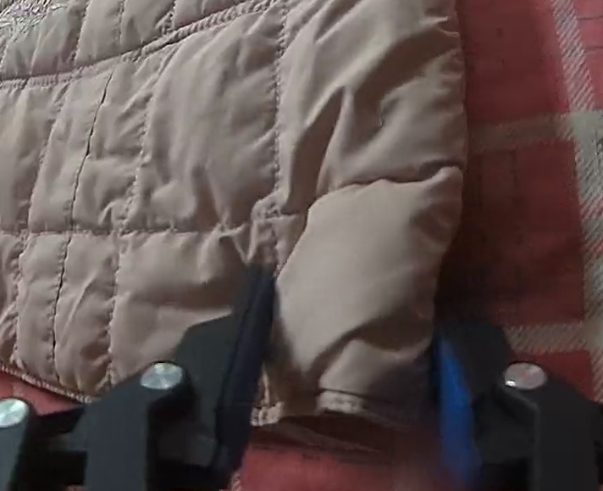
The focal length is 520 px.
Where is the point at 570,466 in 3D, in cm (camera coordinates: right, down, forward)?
(3.6, 3.3, 6.1)

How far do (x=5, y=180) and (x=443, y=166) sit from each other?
0.572ft

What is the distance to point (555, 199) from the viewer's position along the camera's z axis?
0.114 m

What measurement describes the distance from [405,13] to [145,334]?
0.113 meters

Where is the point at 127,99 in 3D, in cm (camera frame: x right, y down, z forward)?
(-6.0, -4.7, 16.3)

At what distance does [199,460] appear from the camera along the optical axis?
0.072m

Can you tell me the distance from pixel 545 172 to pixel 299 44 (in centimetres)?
7.4

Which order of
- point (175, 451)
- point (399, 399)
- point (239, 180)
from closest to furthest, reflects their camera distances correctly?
point (175, 451), point (399, 399), point (239, 180)

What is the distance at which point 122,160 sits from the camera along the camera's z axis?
0.519ft

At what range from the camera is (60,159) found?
17.5cm

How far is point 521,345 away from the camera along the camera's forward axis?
0.111 meters

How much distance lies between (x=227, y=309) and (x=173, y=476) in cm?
6.4

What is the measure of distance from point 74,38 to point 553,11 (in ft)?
0.588

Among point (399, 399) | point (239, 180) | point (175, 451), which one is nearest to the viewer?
point (175, 451)

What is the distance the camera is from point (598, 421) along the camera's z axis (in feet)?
0.233

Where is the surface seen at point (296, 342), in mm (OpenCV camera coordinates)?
(-1, 20, 108)

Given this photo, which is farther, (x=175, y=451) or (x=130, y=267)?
(x=130, y=267)

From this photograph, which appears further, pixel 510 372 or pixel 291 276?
pixel 291 276

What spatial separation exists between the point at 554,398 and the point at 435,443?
46 mm

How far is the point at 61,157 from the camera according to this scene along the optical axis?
0.572 ft

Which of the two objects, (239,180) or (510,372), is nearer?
(510,372)

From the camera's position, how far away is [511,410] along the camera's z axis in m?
0.076

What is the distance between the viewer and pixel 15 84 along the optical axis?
0.202 metres
